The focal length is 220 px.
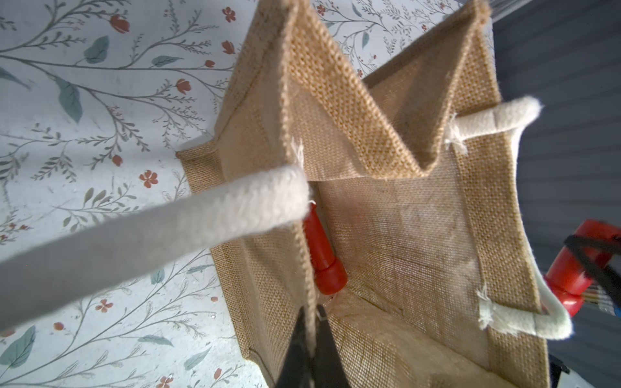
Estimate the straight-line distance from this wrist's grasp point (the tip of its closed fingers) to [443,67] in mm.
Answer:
119

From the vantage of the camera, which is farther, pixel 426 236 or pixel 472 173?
pixel 426 236

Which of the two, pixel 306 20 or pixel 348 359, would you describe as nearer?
pixel 306 20

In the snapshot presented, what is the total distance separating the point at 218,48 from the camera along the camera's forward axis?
0.886ft

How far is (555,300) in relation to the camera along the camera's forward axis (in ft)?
0.424

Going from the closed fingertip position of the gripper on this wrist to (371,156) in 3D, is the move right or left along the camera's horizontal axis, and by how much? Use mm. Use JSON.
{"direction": "right", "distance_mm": 25}

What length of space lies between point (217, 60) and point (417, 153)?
275mm

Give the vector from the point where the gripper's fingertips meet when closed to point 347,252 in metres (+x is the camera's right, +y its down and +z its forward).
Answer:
(0.047, 0.017, 0.174)

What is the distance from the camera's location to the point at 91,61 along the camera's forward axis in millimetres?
215

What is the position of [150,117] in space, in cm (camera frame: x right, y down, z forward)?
(-17.4, -7.8, 23.7)

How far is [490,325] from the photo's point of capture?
15.2 centimetres

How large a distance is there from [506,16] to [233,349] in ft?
3.120

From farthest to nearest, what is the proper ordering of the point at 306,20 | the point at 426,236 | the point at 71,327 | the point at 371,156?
the point at 71,327 → the point at 426,236 → the point at 371,156 → the point at 306,20

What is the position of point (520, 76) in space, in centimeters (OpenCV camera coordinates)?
(56.7, -29.4, 58.1)

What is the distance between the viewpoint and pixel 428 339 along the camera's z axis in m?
0.195

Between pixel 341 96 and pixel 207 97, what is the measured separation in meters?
0.244

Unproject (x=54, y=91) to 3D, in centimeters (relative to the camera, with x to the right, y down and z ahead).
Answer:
(-23.9, -9.0, 20.3)

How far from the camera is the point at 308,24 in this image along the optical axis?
6.3cm

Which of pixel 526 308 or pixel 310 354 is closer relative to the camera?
pixel 310 354

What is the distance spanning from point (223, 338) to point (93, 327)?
0.419 ft

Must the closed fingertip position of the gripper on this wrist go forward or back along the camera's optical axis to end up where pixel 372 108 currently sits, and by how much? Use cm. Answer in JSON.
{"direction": "back", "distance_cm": 2.0}

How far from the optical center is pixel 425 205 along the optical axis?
0.585 ft

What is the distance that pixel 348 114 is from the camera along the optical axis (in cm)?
7.9

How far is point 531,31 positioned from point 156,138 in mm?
868

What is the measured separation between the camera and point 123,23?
22.7 cm

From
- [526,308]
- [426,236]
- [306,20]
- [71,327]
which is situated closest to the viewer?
[306,20]

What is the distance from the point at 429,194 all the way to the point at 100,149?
310mm
